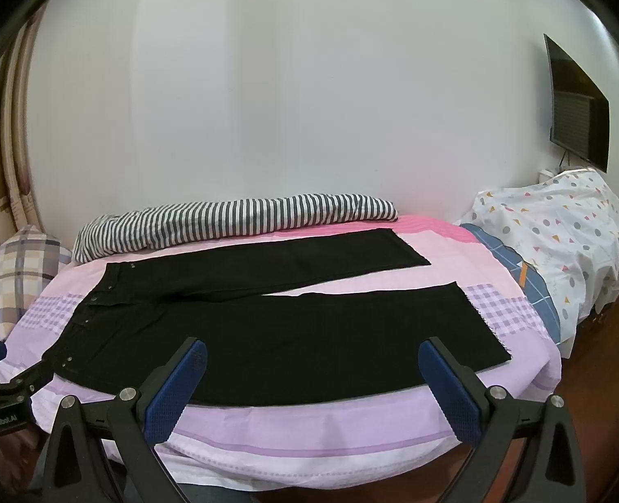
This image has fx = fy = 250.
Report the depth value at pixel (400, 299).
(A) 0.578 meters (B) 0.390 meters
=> (B) 0.390 meters
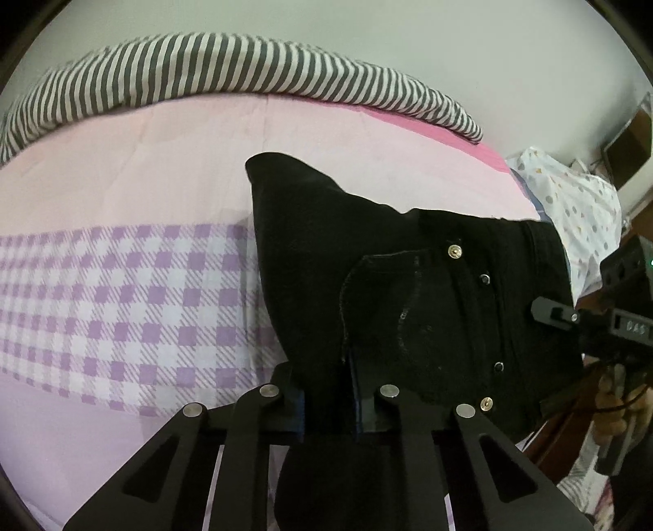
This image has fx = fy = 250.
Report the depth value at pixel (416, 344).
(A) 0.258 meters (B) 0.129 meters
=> (B) 0.129 meters
